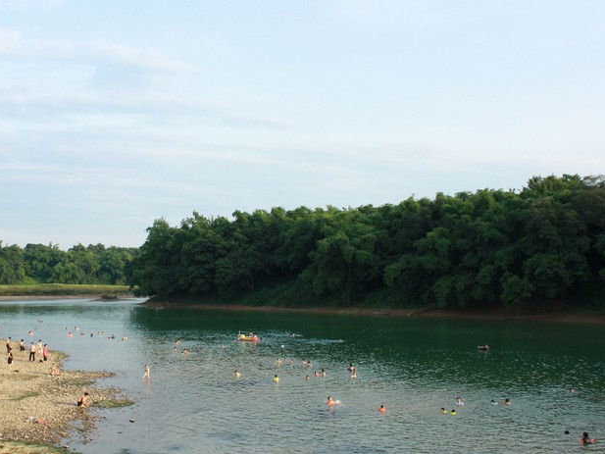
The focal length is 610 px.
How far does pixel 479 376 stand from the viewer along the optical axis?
45.0m

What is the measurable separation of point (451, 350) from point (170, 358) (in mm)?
26203

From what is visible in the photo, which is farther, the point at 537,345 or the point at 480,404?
the point at 537,345

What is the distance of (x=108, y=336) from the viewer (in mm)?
74462

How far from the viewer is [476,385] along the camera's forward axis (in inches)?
1643

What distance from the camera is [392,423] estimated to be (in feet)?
108

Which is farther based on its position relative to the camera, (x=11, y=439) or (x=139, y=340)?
(x=139, y=340)

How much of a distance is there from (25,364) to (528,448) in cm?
4102

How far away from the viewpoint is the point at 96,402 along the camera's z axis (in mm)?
36861

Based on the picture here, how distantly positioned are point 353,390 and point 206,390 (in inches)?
393

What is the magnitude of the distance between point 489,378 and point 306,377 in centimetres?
1339

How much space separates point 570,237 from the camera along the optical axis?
78632 millimetres

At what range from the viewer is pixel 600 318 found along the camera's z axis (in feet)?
257

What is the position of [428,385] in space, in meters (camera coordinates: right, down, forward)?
(8.75, 10.99, 42.08)

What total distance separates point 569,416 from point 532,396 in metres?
4.76

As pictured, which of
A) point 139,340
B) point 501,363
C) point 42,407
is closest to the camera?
point 42,407

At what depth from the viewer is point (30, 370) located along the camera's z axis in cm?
4844

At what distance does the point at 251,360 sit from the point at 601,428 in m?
30.6

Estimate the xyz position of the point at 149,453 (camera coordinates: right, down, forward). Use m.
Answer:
(-6.93, 10.27, 27.69)

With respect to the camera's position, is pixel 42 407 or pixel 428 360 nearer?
pixel 42 407

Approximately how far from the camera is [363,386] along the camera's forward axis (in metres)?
42.4

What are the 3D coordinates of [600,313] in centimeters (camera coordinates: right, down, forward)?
(3886, 1125, 7909)

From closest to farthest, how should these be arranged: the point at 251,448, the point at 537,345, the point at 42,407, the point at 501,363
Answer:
the point at 251,448 < the point at 42,407 < the point at 501,363 < the point at 537,345
